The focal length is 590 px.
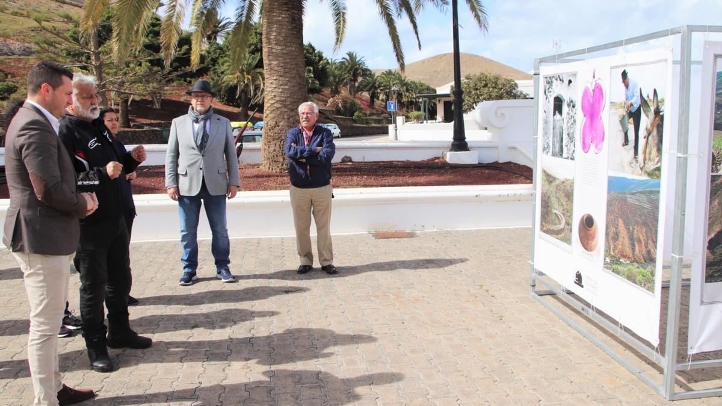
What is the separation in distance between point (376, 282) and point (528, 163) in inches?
336

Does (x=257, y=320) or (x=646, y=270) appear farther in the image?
(x=257, y=320)

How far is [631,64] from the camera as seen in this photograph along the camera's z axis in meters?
3.72

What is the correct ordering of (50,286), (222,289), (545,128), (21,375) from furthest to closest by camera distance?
(222,289) → (545,128) → (21,375) → (50,286)

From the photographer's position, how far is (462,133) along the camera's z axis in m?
14.2

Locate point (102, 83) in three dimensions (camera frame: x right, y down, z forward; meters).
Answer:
(-12.36, -5.70, 28.42)

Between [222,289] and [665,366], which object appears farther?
[222,289]

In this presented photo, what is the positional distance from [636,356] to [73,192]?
3.91 meters

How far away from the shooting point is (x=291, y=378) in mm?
3973

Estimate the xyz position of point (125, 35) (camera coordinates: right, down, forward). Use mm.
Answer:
(-3996, -2848, 10078)

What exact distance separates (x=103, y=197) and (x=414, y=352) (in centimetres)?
246

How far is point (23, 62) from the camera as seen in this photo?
35.3m

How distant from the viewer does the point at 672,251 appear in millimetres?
3473

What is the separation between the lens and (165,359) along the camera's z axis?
14.1 ft

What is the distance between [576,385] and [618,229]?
1.07 m

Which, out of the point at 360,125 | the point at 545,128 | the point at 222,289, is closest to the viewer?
the point at 545,128

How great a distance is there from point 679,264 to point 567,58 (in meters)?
2.00

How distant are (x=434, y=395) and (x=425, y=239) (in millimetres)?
4657

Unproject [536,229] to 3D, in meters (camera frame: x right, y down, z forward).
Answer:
(1.60, 0.24, 5.41)

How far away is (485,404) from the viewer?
362 centimetres

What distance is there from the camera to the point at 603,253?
4180 mm

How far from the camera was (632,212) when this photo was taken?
382cm

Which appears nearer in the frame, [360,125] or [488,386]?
[488,386]
